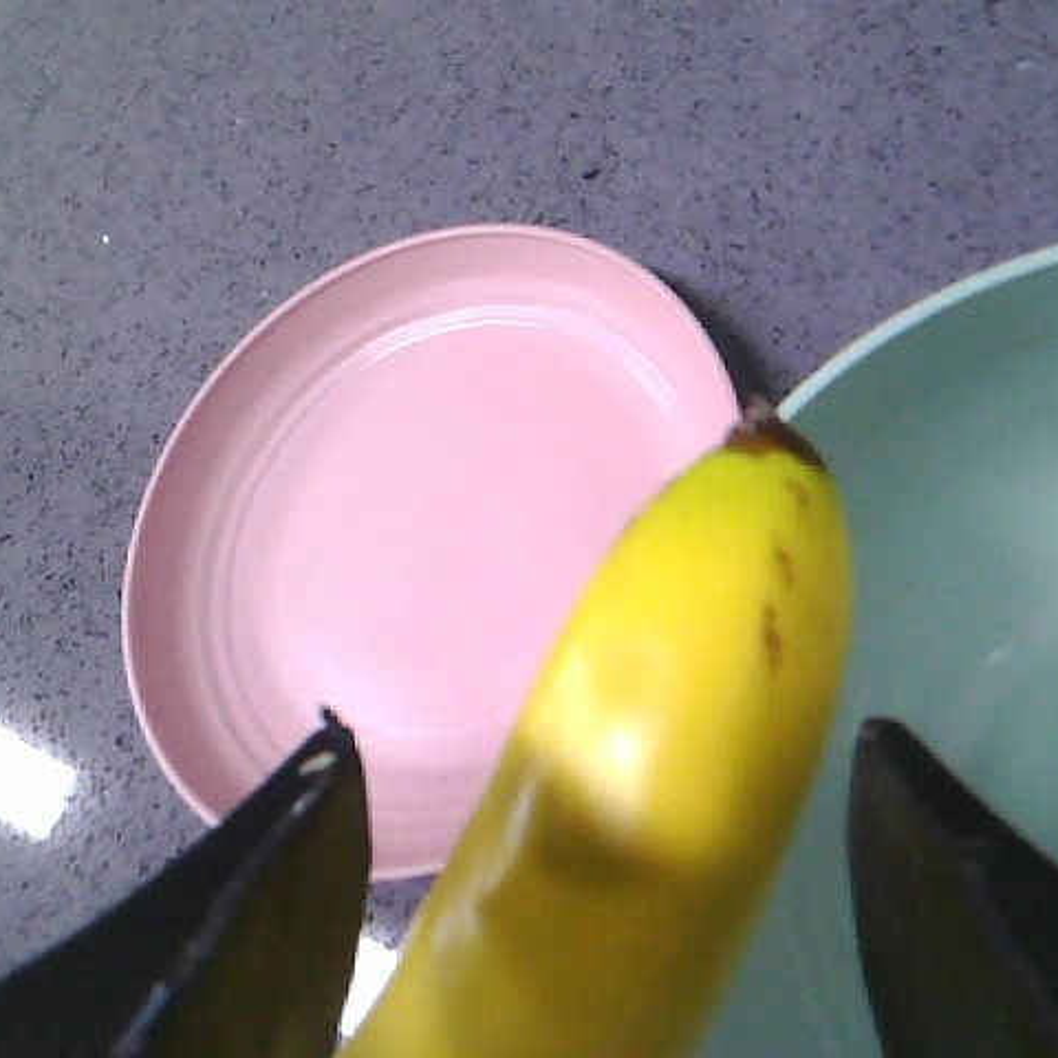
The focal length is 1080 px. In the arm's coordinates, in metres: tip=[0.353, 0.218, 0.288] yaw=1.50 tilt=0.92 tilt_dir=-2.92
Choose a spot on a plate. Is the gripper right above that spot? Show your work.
Plate: at (415, 508)
Going straight down, the gripper lands at: (603, 799)
Gap right in the image ≈ -0.116 m
Gap up in the image ≈ 0.137 m
Image right, in the arm's axes = (cos(yaw), sin(yaw)) = (cos(1.50), sin(1.50)) = (0.071, 0.997)
Image up, in the arm's axes = (-sin(yaw), cos(yaw)) = (-0.997, 0.071)
Move = gap right × image right + gap up × image up = -0.116 × (0.071, 0.997) + 0.137 × (-0.997, 0.071) = (-0.145, -0.106) m
Goal = tip + move = (0.353, 0.218) + (-0.145, -0.106) = (0.208, 0.112) m
Length of the move = √((-0.145)² + (-0.106)²) = 0.180 m
Lined up (within 0.02 m)? 0.180 ≥ 0.02, so no
